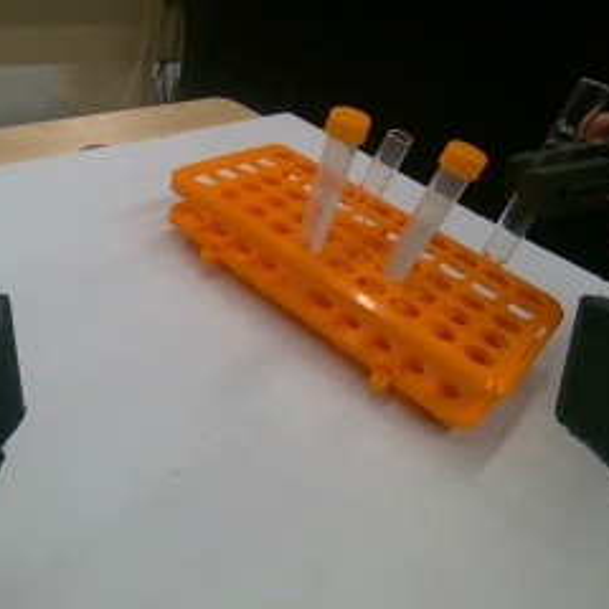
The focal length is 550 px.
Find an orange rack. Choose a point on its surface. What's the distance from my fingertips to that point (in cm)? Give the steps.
Where the fingertips would meet: pixel (279, 314), depth ≈ 11.2 cm
Orange rack: pixel (450, 331), depth ≈ 29.6 cm
Forward = object depth - fingertip depth = 29.6 - 11.2 = 18.4 cm
Right of the fingertips ≈ 10.9 cm
Down from the fingertips ≈ 1.2 cm
Straight-line distance = sqrt(forward^2 + right^2 + down^2) = sqrt(18.4^2 + 10.9^2 + 1.2^2) = 21.4 cm
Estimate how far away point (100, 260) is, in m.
0.358
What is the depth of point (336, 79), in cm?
130.6
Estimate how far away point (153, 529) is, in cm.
22.6
